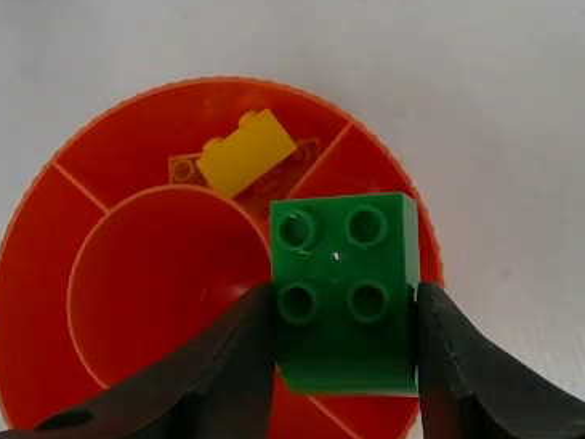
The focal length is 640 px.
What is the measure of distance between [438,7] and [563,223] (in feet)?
0.393

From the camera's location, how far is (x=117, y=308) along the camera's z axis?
0.202m

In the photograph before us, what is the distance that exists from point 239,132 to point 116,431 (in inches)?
6.25

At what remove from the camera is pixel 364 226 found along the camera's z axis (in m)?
0.138

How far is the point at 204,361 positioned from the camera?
9.9 cm

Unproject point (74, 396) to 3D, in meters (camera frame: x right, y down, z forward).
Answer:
(-0.078, 0.064, 0.240)

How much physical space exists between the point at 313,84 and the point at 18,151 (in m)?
0.156

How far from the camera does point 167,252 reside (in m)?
0.215

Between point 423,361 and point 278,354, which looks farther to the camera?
point 278,354

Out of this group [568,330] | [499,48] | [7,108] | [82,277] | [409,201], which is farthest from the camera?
[7,108]

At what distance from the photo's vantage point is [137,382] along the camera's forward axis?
3.67 inches

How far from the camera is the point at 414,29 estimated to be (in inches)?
11.82

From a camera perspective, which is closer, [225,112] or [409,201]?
[409,201]

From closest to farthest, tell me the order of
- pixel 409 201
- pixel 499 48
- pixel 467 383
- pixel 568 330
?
1. pixel 467 383
2. pixel 409 201
3. pixel 568 330
4. pixel 499 48

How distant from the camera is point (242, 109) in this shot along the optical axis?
226 mm

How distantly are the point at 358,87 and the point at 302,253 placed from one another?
0.178 meters

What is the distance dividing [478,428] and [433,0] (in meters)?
0.271

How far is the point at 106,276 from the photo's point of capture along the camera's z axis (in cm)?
19.6

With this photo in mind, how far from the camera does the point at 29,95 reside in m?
0.346

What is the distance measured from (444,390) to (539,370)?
0.640 feet

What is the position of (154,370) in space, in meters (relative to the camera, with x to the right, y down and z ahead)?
(-0.020, 0.023, 0.097)

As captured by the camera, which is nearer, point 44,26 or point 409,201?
point 409,201

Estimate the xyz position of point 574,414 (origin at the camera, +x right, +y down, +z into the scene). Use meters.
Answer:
(0.033, 0.023, 0.070)
